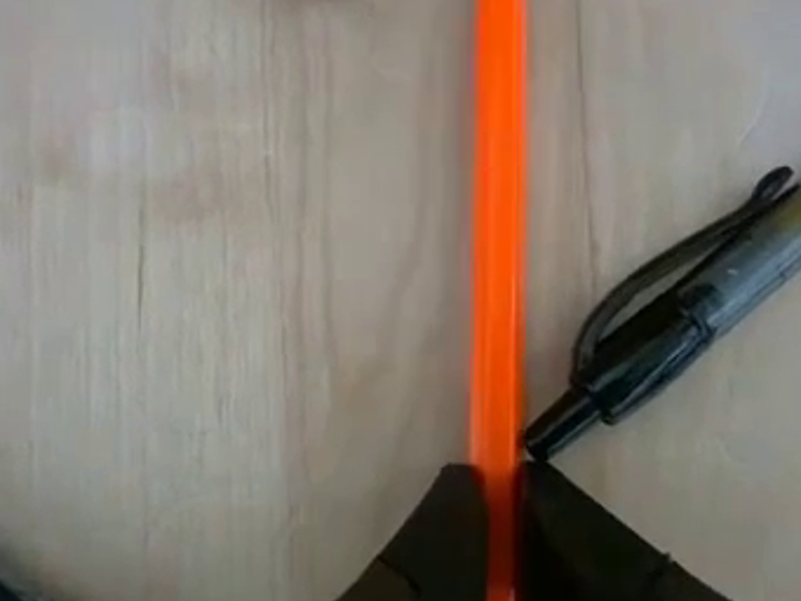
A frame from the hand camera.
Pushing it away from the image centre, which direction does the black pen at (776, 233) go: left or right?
right
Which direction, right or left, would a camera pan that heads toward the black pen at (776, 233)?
right
